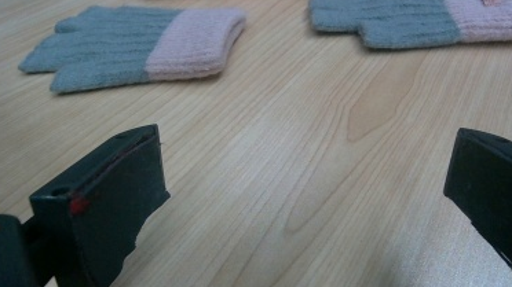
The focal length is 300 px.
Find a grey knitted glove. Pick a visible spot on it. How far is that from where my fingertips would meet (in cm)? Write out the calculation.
Where the fingertips would meet: at (303, 145), depth ≈ 11.2 cm
Grey knitted glove: at (123, 46), depth ≈ 21.4 cm
Ahead = object depth - fingertip depth = 21.4 - 11.2 = 10.2 cm
Right of the fingertips ≈ -12.1 cm
Down from the fingertips ≈ -6.6 cm
Distance = √(ahead² + right² + down²) = √(10.2² + (-12.1)² + (-6.6)²) = 17.1 cm
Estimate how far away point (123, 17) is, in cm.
24.3
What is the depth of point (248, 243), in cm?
12.1
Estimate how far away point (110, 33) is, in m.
0.228
